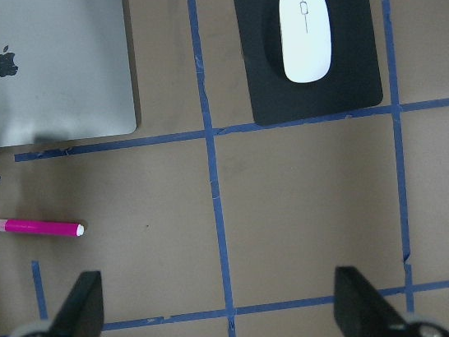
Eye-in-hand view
the mouse at [303, 11] left/right of gripper: right
fingers to the mouse at [303, 11] forward along the gripper's axis: 31.3 centimetres
